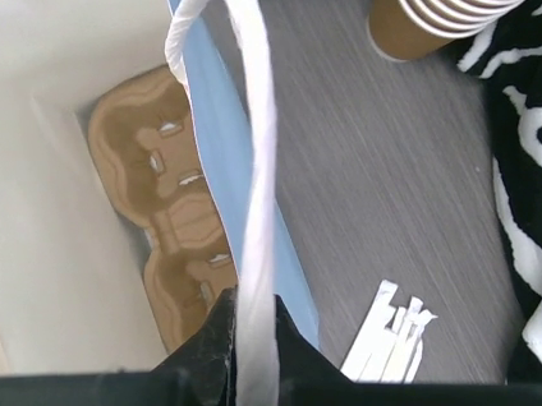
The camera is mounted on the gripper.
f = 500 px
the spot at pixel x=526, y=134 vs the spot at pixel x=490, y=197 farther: The spot at pixel x=490, y=197.
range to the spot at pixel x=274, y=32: 44.1 cm.
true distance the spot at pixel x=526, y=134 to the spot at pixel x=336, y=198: 15.6 cm.
